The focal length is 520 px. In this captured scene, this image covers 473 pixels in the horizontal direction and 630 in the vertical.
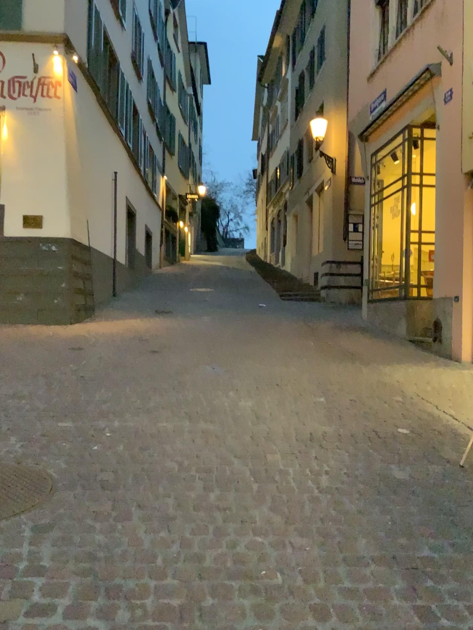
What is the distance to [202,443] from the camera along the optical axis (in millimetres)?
3422

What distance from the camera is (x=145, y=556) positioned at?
6.97 feet

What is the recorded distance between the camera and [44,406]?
13.2ft

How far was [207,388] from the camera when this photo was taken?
4.83m

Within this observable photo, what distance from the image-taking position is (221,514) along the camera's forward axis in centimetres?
251

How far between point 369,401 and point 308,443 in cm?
125

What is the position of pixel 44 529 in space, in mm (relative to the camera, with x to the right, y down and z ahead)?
(-837, 969, 2293)

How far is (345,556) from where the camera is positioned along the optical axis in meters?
2.23

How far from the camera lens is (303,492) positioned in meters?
2.79

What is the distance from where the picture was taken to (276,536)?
2348 millimetres

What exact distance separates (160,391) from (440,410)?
7.87 feet

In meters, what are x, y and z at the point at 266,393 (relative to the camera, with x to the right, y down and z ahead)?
(0.28, 0.78, 4.73)

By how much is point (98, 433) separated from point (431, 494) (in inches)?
82.7

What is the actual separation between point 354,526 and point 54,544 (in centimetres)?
135

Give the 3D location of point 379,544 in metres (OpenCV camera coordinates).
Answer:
(0.64, 1.06, 2.34)

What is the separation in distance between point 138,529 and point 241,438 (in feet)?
4.37

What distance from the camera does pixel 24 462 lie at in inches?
116
